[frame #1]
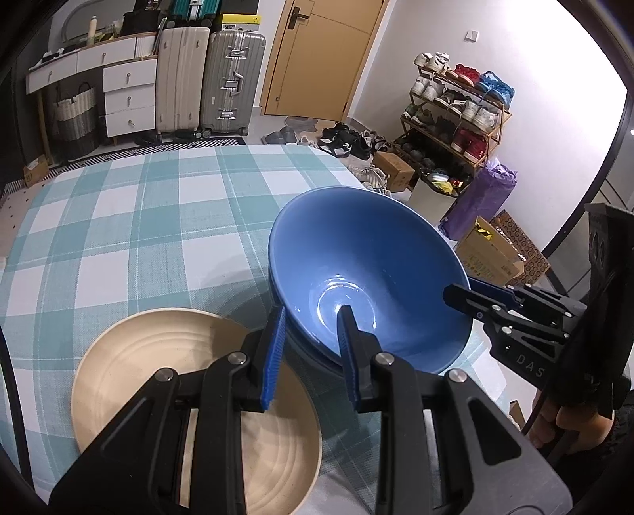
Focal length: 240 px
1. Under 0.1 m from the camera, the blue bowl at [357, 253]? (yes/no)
no
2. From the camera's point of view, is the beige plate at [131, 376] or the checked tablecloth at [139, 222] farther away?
the checked tablecloth
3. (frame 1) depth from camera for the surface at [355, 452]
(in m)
0.205 m
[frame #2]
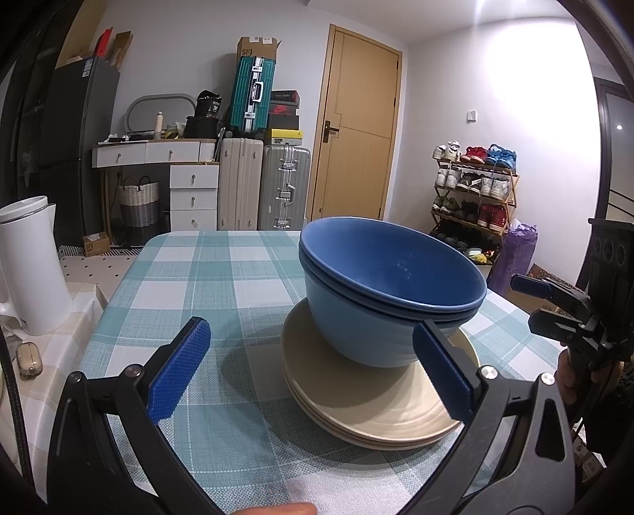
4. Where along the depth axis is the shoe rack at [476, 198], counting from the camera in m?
1.773 m
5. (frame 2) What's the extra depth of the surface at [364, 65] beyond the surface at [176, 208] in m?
0.510 m
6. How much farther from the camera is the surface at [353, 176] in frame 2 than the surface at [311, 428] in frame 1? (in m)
2.581 m
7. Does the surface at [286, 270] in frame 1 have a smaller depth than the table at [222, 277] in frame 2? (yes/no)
yes
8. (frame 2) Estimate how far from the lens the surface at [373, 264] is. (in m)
0.297 m
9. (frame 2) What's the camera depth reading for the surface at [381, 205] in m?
3.022 m
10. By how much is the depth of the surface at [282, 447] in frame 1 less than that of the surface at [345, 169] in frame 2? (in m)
2.528 m
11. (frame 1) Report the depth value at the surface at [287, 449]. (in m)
0.171 m
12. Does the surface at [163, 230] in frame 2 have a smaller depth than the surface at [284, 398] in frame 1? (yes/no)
no
